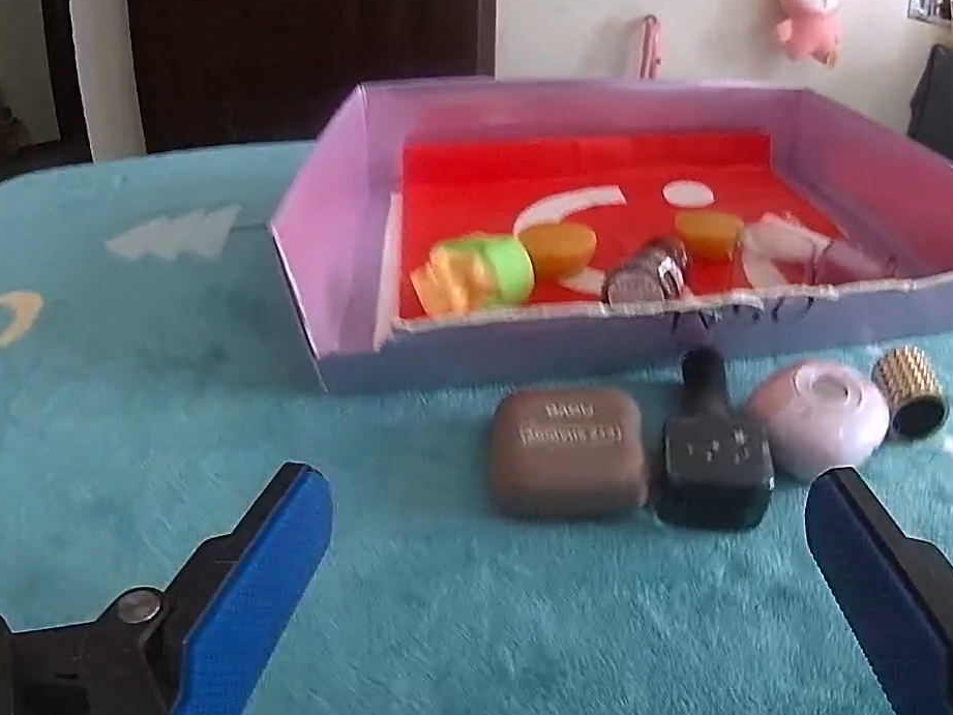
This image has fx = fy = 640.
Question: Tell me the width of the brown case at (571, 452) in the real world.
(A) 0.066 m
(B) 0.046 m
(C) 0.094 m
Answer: (B)

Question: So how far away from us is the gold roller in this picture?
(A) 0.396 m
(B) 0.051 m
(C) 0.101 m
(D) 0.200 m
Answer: (D)

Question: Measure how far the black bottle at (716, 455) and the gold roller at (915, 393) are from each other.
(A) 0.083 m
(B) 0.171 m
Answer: (A)

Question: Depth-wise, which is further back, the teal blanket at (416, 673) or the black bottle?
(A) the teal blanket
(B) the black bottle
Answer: (B)

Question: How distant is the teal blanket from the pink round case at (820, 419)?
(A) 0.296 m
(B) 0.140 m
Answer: (B)

